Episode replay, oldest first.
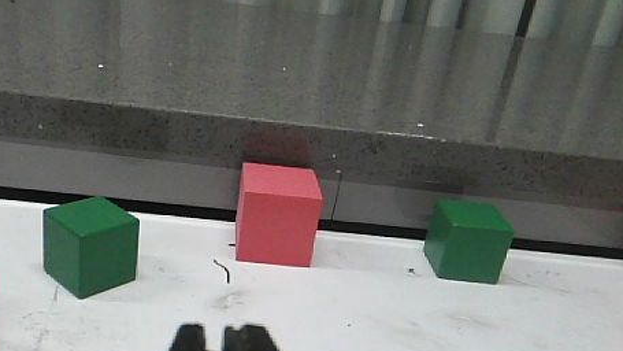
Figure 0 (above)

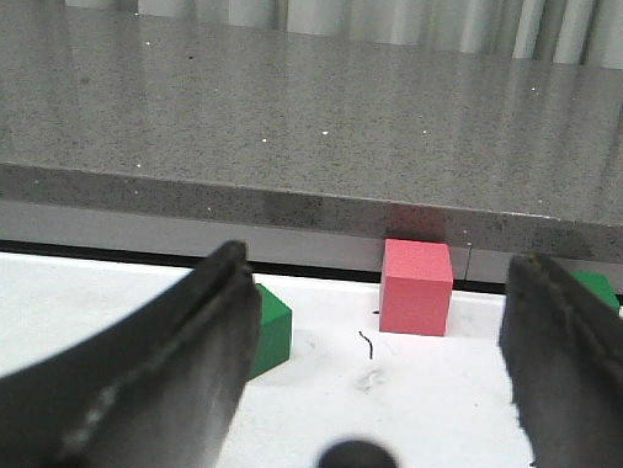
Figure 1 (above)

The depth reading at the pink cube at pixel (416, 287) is 21 inches.
